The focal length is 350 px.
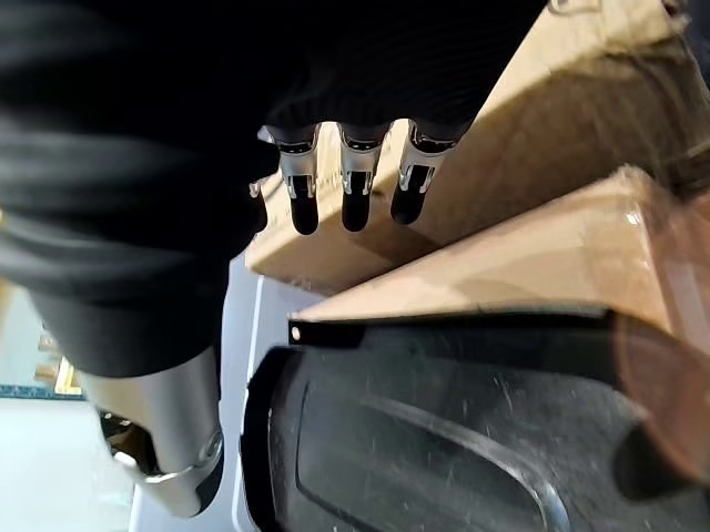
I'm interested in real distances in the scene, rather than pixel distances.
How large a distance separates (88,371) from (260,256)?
243 millimetres

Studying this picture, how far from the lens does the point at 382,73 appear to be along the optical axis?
6.7cm

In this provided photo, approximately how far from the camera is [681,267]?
4.55 inches

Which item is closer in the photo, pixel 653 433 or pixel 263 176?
pixel 263 176

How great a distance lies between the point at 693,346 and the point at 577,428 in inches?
1.54

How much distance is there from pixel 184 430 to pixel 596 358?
116mm

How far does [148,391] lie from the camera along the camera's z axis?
0.065 m

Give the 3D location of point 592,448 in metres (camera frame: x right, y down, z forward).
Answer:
(0.075, 0.049, 0.103)

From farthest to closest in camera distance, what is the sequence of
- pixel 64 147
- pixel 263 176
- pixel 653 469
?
pixel 653 469, pixel 263 176, pixel 64 147

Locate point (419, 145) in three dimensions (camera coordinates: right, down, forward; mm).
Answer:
(26, -44, 113)

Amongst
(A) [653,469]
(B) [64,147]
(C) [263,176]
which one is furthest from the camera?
(A) [653,469]

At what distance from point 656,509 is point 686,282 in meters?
0.071

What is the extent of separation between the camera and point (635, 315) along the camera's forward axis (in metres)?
0.103

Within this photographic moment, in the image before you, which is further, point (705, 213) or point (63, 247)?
point (705, 213)

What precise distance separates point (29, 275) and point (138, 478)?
0.167 ft

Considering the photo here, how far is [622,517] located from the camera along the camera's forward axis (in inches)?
3.67

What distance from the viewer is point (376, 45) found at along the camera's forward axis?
0.197 ft

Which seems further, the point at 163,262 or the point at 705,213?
the point at 705,213

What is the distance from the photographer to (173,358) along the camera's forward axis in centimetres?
6.4

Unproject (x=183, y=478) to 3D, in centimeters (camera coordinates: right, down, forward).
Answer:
(-3.5, 4.4, 8.0)

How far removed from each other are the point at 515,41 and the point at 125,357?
91mm

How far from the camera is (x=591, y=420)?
0.343ft

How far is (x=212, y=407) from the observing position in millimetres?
76
